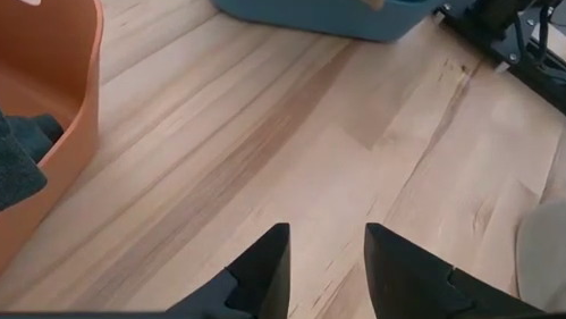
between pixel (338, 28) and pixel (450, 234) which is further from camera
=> Pixel (338, 28).
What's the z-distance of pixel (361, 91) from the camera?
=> 39.7 centimeters.
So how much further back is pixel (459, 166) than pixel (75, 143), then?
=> 16.0 centimeters.
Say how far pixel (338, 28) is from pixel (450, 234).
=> 24.5 centimeters.
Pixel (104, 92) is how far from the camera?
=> 31.1 centimeters.
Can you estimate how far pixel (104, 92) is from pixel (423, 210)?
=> 30.3 centimeters.
